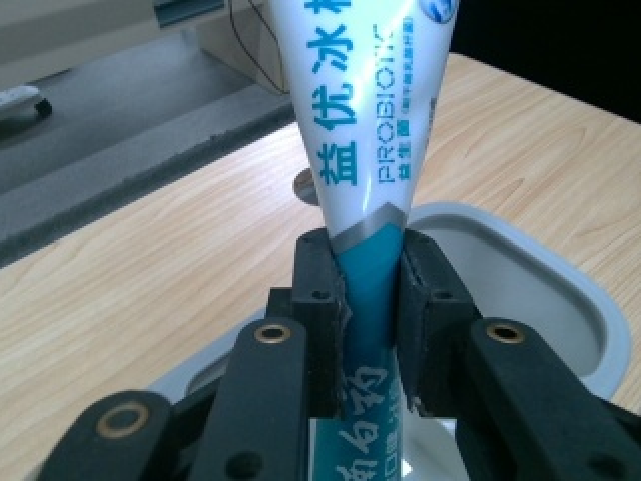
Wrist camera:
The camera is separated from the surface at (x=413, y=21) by 8 centimeters.
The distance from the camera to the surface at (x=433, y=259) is 9 centimeters.
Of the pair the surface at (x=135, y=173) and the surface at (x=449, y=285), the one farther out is the surface at (x=135, y=173).
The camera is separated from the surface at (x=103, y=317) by 26 centimeters.
